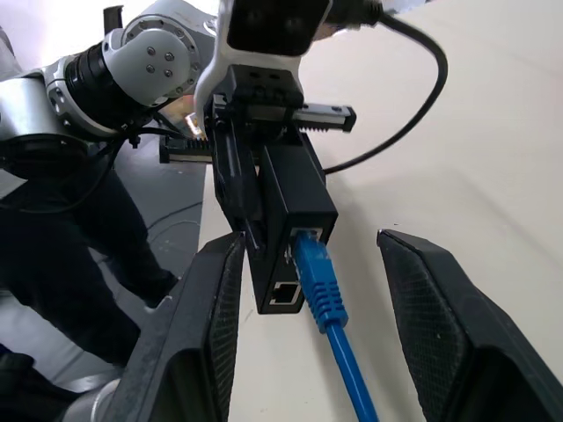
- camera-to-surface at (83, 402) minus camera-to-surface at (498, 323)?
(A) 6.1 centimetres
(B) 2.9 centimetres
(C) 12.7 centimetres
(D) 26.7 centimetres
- D
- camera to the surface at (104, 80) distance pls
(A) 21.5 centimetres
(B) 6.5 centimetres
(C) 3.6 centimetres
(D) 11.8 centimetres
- A
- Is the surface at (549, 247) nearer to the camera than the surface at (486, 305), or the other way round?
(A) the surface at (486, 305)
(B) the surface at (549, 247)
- A
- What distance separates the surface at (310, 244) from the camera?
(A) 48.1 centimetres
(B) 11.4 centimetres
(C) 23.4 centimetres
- B
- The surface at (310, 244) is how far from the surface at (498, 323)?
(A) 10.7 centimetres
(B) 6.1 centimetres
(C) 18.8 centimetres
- B
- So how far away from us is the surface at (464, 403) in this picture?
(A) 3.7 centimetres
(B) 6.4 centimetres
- B
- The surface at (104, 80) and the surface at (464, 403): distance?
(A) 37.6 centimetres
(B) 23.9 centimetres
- B
